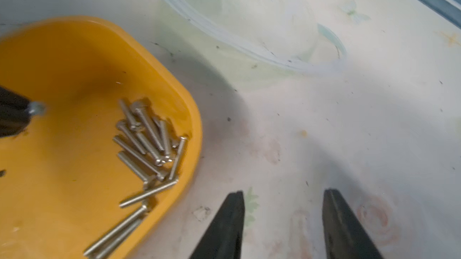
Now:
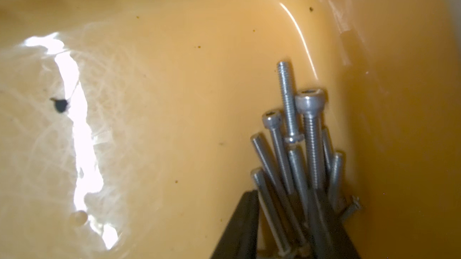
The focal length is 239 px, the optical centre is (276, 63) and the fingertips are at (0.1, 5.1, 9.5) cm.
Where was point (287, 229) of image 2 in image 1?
[145, 169]
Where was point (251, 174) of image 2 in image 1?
[117, 155]
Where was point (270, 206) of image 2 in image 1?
[131, 162]
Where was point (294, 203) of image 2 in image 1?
[147, 156]
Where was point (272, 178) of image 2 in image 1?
[129, 150]
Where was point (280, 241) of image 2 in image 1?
[143, 175]
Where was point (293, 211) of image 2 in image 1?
[147, 160]
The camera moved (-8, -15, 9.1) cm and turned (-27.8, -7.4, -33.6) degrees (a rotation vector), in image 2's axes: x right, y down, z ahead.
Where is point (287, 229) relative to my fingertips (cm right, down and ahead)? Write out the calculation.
In image 1: (145, 169)
Lens distortion: small
Without the rotation = (145, 169) rotated by (27.8, 7.4, 33.6) degrees = (182, -23)
Parallax in y = -23 - 229 = -252 px
Pixels from centre = -23 - 63 = -86 px
Depth = (focal length * move down - pixels from centre * move ahead) / parallax = (239 * (-15) - (-86) * 9.1) / (-252) = (-3585 - (-782.6)) / (-252) = -2802.4 / (-252) = 11.1 cm
Right of the camera ~ 0.5 cm
Down from the camera ~ 7.2 cm
From the fingertips = (right, down, depth) - fingertips = (0.5, 7.2, 11.1) - (0.1, 5.1, 9.5) = (0.4, 2.1, 1.6) cm
Between the fingers? no
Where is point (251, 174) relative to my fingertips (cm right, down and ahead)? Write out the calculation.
In image 1: (117, 155)
Lens distortion: small
Without the rotation = (117, 155) rotated by (27.8, 7.4, 33.6) degrees = (164, -50)
Parallax in y = -50 - 174 = -224 px
Pixels from centre = -50 - 63 = -113 px
Depth = (focal length * move down - pixels from centre * move ahead) / parallax = (239 * (-15) - (-113) * 9.1) / (-224) = (-3585 - (-1028.3)) / (-224) = -2556.7 / (-224) = 11.4 cm
Right of the camera ~ -1.2 cm
Down from the camera ~ 5.0 cm
From the fingertips = (right, down, depth) - fingertips = (-1.2, 5.0, 11.4) - (0.1, 5.1, 9.5) = (-1.3, -0.1, 1.9) cm
Between the fingers? no
